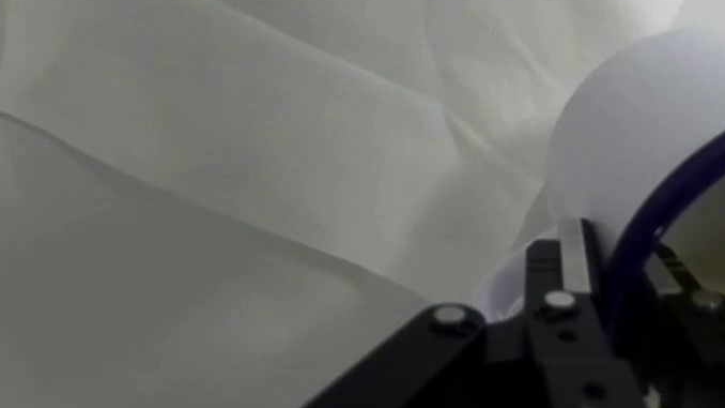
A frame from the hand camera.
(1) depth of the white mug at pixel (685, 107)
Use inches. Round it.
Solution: 6 in
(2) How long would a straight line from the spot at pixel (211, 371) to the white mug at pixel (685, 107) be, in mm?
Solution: 265 mm
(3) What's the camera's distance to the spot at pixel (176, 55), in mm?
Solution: 266 mm
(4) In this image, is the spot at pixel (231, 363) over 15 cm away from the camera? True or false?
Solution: True
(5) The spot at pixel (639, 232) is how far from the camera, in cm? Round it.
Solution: 14 cm
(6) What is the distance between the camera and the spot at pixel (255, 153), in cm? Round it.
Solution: 29 cm
